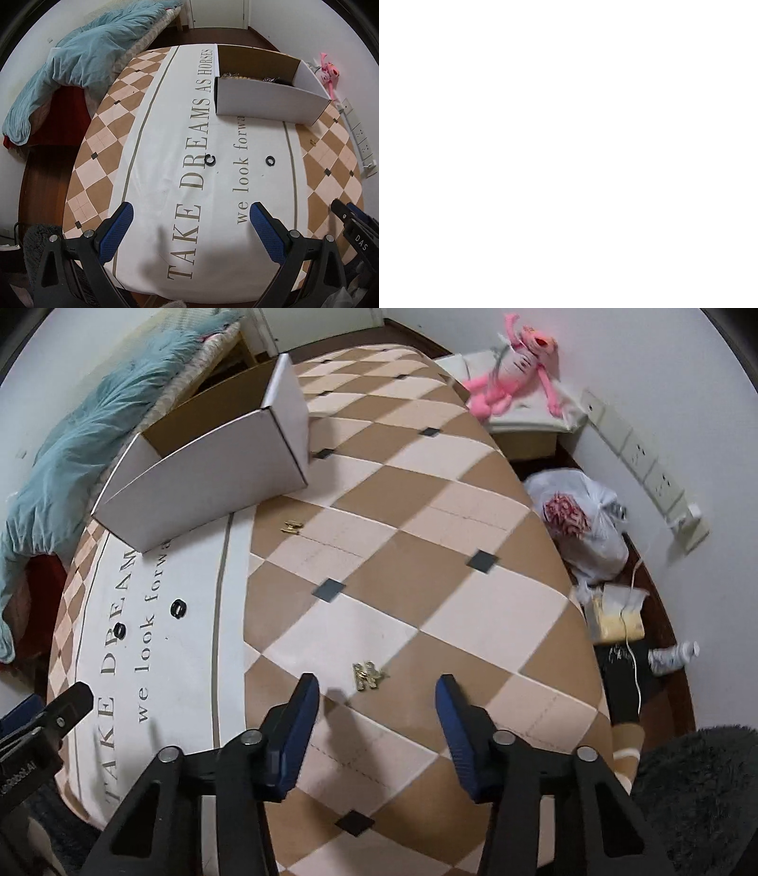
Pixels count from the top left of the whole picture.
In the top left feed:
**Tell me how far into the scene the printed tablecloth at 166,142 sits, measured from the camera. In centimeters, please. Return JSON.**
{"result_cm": 18}

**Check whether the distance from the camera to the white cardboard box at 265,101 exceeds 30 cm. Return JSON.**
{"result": false}

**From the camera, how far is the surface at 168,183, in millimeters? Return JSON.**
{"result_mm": 159}

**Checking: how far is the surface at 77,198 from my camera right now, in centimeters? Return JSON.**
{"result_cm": 16}

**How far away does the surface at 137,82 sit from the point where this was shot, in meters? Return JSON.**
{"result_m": 0.25}

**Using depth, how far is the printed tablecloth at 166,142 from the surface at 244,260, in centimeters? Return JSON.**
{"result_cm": 17}

